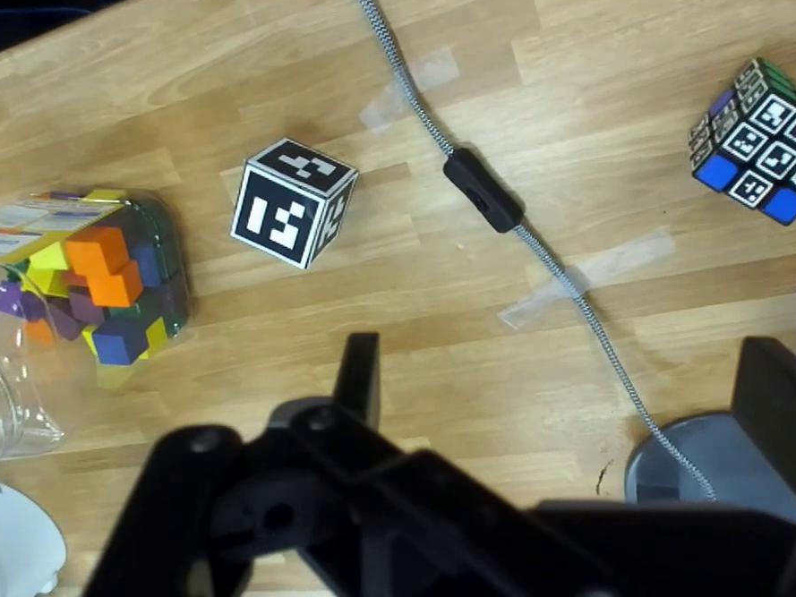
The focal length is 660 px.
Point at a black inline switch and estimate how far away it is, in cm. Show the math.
Pixel: (501, 210)
Edge pixels: (451, 155), (516, 225)
Apparent size = √((516 − 451)² + (225 − 155)²) = 96 px
Real size ≈ 6.0 cm
Depth = focal length × real size / apparent size = 660 × 6.0 / 96 = 41.2 cm
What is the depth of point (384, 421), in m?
0.534
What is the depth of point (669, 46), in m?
0.367
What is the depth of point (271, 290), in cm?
50.2
